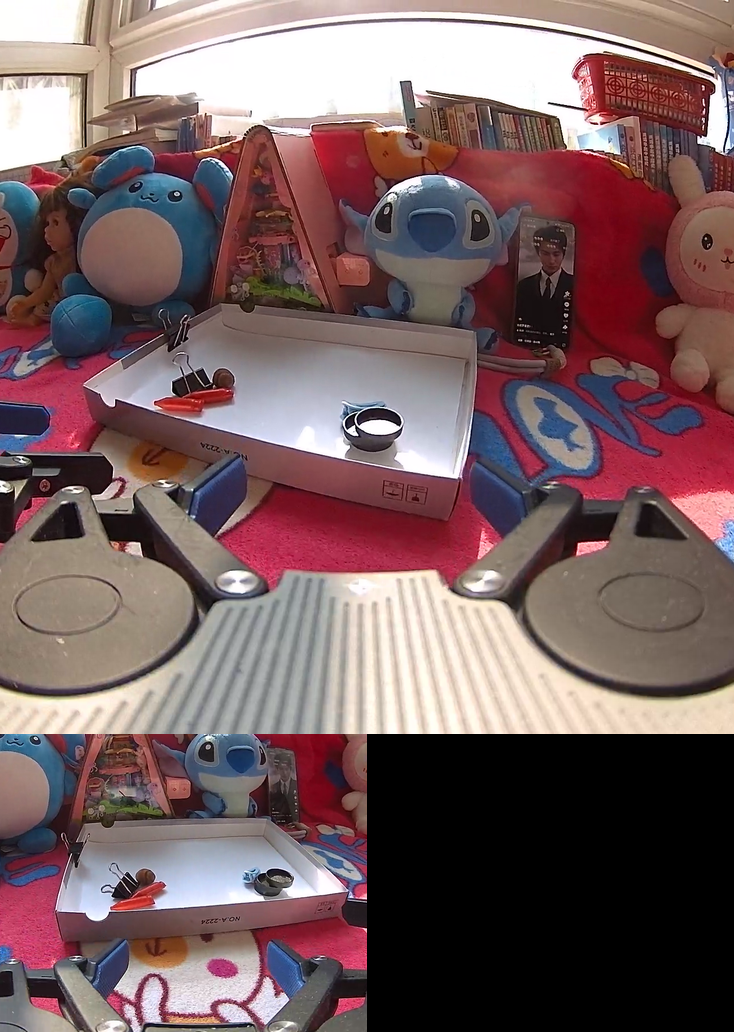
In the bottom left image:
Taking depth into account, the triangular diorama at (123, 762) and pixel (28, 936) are 28.9 cm apart.
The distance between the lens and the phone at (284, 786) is 55.1 cm.
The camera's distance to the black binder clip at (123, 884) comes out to 31.1 cm.
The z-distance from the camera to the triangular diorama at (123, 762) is 41.4 cm.
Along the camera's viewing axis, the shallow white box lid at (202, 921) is 26.3 cm out.
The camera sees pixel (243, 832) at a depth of 47.2 cm.
